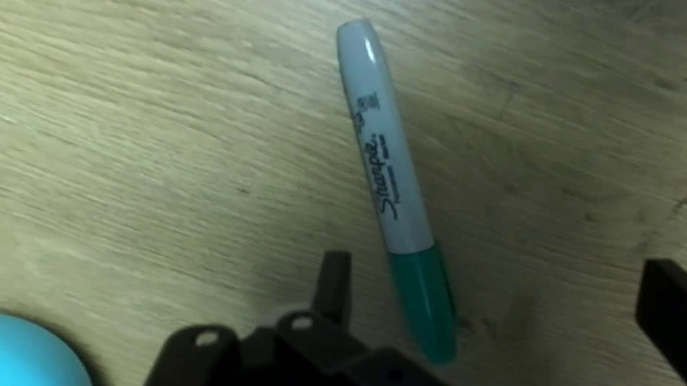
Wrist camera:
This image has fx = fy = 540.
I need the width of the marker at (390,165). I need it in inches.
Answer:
Close to 0.8 inches.
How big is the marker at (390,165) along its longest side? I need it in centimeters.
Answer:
Roughly 14.1 centimeters at its longest.
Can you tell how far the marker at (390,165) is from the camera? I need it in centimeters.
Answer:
20.7 centimeters from the camera.
